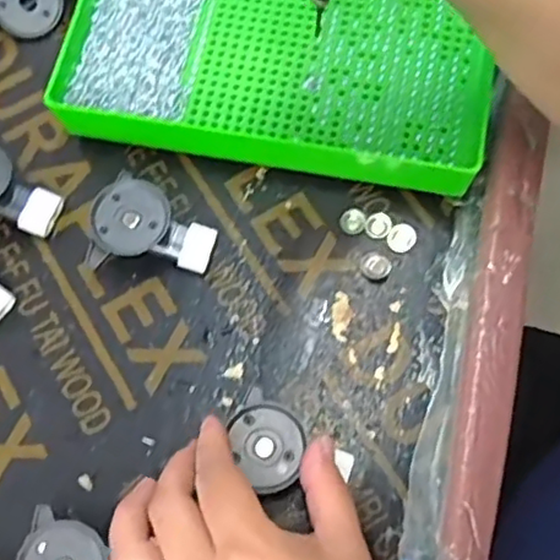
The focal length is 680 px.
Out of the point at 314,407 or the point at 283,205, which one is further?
the point at 283,205

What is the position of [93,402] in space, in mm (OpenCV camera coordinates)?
(-102, 68, 373)

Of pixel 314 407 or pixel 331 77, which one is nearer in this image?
pixel 314 407

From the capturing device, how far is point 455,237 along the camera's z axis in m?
0.395

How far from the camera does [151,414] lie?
14.55 inches

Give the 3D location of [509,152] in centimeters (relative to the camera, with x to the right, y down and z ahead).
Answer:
(13.4, -7.3, 40.2)

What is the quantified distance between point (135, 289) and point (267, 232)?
0.274ft

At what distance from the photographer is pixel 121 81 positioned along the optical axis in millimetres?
415

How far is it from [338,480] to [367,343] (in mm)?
90

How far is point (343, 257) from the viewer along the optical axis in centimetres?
39.5

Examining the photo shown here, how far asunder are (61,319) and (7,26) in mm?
200

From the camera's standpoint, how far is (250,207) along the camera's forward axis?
1.340 ft

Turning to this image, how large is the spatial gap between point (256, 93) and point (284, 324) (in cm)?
14.2

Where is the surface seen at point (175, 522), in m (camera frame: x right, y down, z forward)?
(-0.045, 0.107, 0.293)

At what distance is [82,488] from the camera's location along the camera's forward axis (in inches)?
14.01

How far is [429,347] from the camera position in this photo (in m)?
0.373

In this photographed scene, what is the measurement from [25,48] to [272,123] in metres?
0.173

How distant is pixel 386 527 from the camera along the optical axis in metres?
0.343

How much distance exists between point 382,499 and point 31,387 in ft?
0.659

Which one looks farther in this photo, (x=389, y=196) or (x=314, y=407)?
(x=389, y=196)

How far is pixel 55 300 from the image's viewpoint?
1.293 feet
